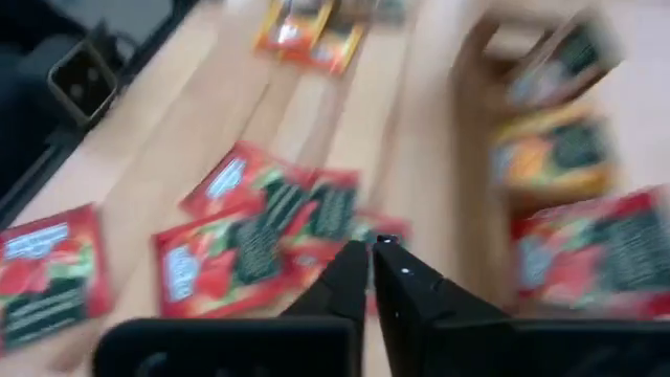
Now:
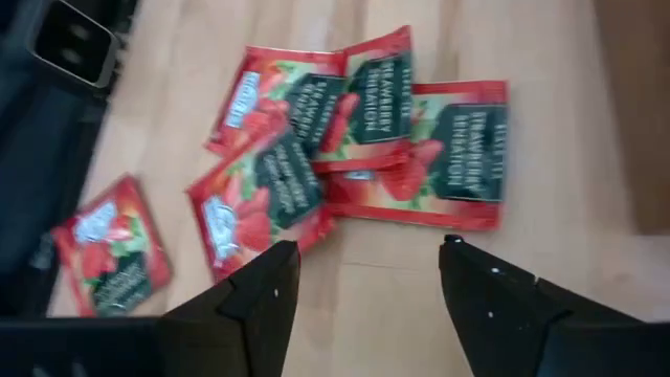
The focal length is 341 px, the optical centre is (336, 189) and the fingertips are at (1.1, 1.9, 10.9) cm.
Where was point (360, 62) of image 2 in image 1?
[322, 182]
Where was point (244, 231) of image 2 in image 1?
[204, 281]
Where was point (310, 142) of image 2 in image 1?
[277, 226]
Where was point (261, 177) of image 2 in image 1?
[231, 241]
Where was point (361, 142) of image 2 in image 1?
[314, 236]
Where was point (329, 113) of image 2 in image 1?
[295, 209]
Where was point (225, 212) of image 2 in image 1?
[190, 261]
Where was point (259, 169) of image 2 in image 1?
[231, 234]
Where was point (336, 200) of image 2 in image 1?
[286, 273]
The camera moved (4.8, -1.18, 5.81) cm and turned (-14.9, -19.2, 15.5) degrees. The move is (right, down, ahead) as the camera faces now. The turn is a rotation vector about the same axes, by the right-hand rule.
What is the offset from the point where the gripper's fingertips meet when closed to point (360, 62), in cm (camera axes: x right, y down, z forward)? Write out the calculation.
In image 1: (322, 182)
Lens distortion: small
Without the rotation = (322, 182) rotated by (14.9, 19.2, -15.5) degrees = (426, 77)
Disparity in x = 426 - 360 = 66 px
Pixels from centre = 426 - 336 = 90 px
Depth = (focal length × move right - pixels from centre × move ahead) / disparity = (341 × 4.8 - 90 × 5.81) / 66 = (1636.8 - 522.9) / 66 = 1113.9 / 66 = 16.9 cm
Right of the camera = (x - centre x) × depth / focal length = (360 - 336) × 16.9 / 341 = 1.2 cm
Down from the camera = (y - centre y) × depth / focal length = (62 - 189) × 16.9 / 341 = -6.3 cm
Offset = (right, down, depth) - fingertips = (1.2, -6.3, 16.9) - (1.1, 1.9, 10.9) = (0.1, -8.2, 6.0) cm
Between the fingers? no
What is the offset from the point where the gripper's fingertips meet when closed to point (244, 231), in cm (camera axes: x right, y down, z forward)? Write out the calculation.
In image 1: (204, 281)
Lens distortion: small
Without the rotation = (204, 281) rotated by (14.9, 19.2, -15.5) degrees = (341, 202)
Disparity in x = 341 - 244 = 97 px
Pixels from centre = 341 - 336 = 5 px
Depth = (focal length × move right - pixels from centre × move ahead) / disparity = (341 × 4.8 - 5 × 5.81) / 97 = (1636.8 - 29.05) / 97 = 1607.75 / 97 = 16.6 cm
Right of the camera = (x - centre x) × depth / focal length = (244 - 336) × 16.6 / 341 = -4.5 cm
Down from the camera = (y - centre y) × depth / focal length = (231 - 189) × 16.6 / 341 = 2.0 cm
Offset = (right, down, depth) - fingertips = (-4.5, 2.0, 16.6) - (1.1, 1.9, 10.9) = (-5.6, 0.1, 5.7) cm
Between the fingers? no
